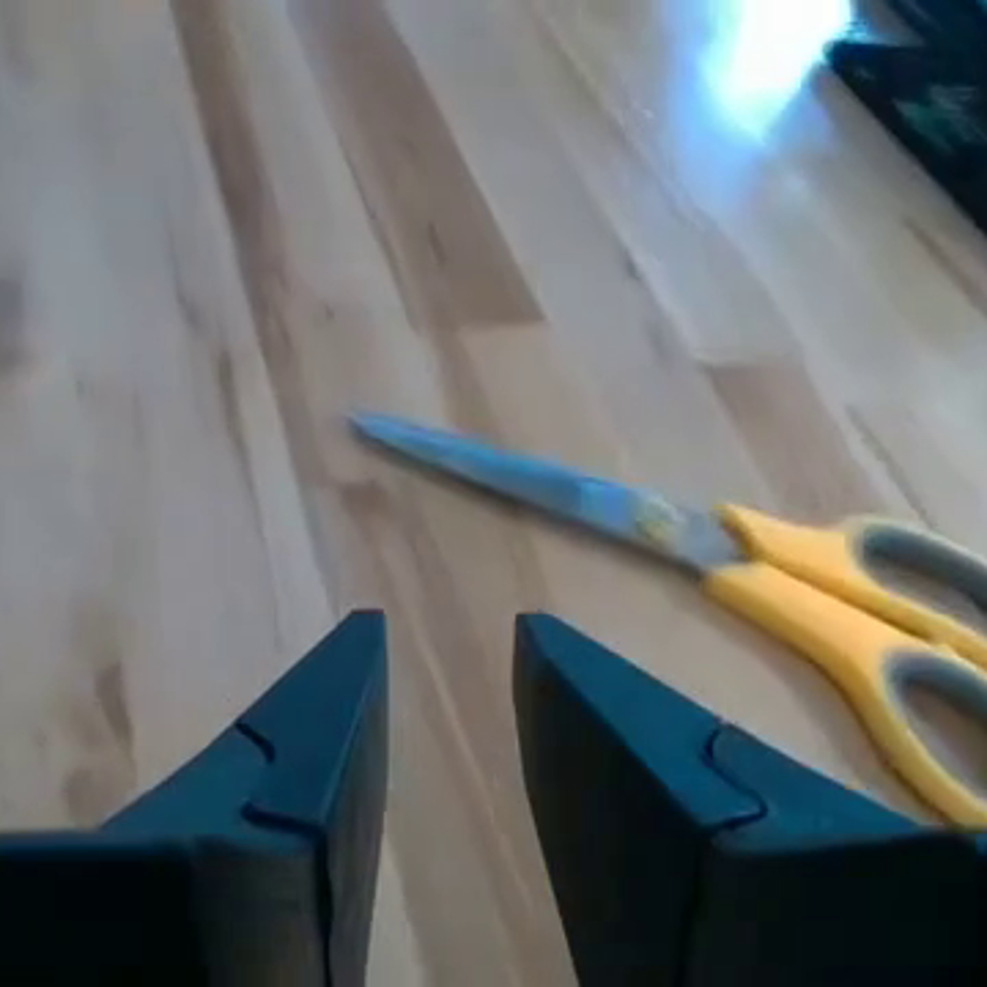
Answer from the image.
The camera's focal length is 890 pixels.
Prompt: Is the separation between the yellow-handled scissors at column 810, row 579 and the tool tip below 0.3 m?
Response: Yes.

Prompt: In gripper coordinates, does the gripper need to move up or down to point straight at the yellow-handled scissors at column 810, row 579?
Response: Down.

